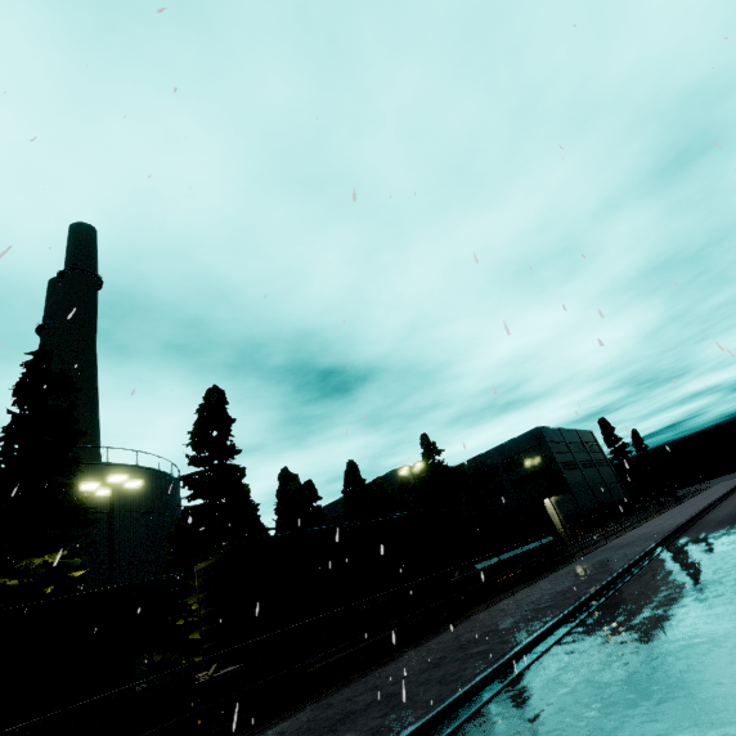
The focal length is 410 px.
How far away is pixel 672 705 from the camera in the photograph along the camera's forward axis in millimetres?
6203

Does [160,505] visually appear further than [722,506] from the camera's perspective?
No

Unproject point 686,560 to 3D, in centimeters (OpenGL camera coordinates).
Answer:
(1284, -786, -1682)

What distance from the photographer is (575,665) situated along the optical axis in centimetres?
912

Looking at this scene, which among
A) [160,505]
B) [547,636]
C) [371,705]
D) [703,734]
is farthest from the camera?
[160,505]

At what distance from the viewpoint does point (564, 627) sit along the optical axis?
12349 millimetres

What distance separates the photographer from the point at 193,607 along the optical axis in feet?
70.0

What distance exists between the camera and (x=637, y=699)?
6.74 metres

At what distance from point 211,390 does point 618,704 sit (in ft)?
89.7

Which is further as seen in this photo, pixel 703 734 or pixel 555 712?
pixel 555 712

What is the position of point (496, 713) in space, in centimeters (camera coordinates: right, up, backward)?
(243, -663, -800)

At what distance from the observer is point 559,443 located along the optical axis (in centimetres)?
6464

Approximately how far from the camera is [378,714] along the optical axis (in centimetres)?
921

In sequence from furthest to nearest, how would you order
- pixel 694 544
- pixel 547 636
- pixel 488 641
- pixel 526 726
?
pixel 694 544, pixel 488 641, pixel 547 636, pixel 526 726

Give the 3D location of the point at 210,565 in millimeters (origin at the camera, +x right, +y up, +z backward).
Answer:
(-5710, -7212, -15027)

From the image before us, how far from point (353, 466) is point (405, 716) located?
1648 inches

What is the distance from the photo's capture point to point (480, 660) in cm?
1085

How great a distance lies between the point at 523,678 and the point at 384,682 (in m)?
4.36

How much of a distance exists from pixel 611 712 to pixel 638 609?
6.81 metres

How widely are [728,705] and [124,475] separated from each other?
68.5 ft

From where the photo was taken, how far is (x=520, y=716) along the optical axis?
7542 millimetres

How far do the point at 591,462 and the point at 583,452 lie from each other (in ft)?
7.03
